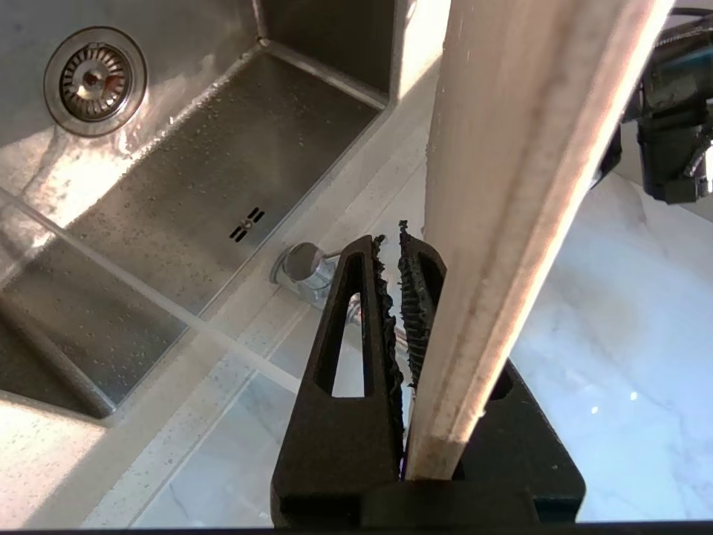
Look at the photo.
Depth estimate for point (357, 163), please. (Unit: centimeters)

62.0

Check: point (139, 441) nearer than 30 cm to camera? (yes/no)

No.

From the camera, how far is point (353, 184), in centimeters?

64.5

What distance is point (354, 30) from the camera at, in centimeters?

57.2

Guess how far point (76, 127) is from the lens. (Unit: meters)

0.492

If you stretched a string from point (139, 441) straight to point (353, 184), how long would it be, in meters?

0.402

